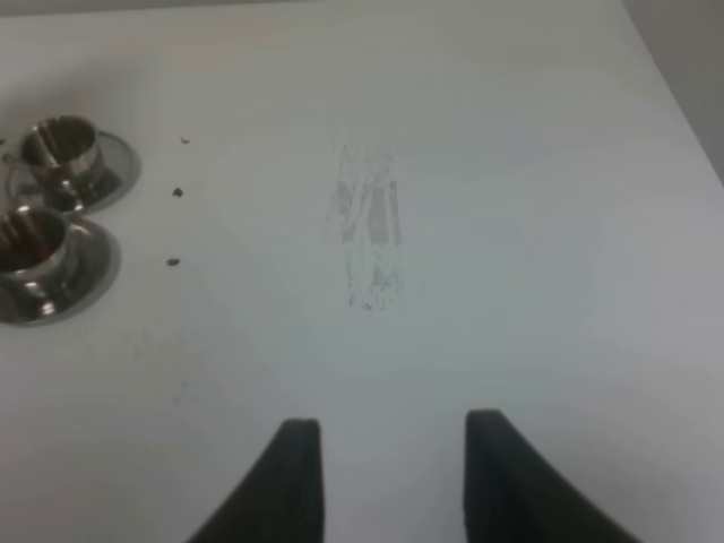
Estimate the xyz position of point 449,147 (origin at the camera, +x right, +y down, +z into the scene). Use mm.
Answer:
(72, -104, 548)

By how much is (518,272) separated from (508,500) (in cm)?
38.8

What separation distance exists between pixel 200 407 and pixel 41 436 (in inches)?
3.55

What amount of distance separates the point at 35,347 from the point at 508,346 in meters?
0.30

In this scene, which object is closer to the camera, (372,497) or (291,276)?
(372,497)

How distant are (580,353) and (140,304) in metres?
0.28

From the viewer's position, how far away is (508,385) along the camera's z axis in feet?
1.35

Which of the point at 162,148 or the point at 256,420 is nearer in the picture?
the point at 256,420

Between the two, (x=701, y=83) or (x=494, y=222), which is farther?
(x=701, y=83)

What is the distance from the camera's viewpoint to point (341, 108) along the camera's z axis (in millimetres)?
581

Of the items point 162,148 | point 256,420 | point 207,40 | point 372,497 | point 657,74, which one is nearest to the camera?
point 372,497

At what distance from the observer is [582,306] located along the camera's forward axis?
1.465 ft

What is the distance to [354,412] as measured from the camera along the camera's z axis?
401 mm

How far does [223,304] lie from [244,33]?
0.32 m

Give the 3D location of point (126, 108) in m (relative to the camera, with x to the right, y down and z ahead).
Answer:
(-0.198, -0.143, 0.584)

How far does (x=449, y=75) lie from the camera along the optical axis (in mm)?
608

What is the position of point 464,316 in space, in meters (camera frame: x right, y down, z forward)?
(0.068, 0.026, 0.443)

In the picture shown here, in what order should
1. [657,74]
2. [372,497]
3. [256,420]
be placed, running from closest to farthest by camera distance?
[372,497], [256,420], [657,74]

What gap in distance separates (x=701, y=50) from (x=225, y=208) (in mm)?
415

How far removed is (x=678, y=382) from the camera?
0.41 meters

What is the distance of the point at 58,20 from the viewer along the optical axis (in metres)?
0.67

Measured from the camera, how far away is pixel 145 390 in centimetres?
41.2

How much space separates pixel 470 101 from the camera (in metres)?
0.58
